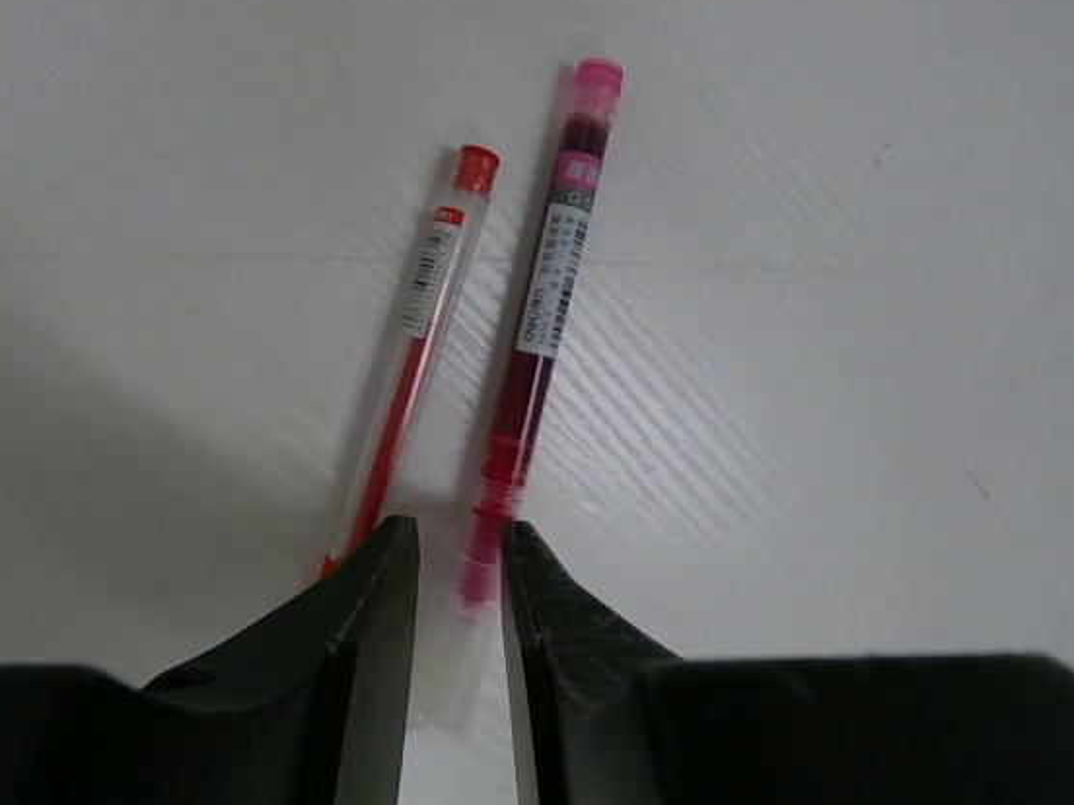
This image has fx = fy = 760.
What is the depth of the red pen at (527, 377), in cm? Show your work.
True size ≈ 11.6 cm
Edges: (471, 612), (604, 60)
Size in the image = √((604 − 471)² + (612 − 60)²) = 568 px
Depth = focal length × true size / size in the image = 760 × 11.6 / 568 = 15.5 cm
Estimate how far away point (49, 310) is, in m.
0.130
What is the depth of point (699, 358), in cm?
17.3
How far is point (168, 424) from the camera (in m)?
0.139
